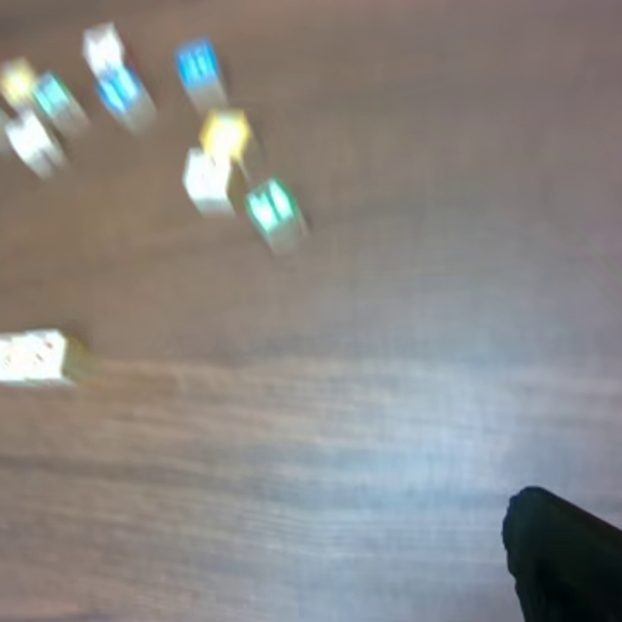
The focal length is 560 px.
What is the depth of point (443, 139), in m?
0.392
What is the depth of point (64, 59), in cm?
56.3
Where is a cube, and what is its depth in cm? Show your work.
Pixel: (272, 204)
Opposite edges: (258, 186), (296, 244)
Apparent span = √((296 - 258)² + (244 - 186)²) = 69 px
Real span ≈ 4.9 cm
Distance = focal length × real span / apparent span = 560 × 4.9 / 69 = 39.8 cm
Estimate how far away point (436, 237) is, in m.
0.367
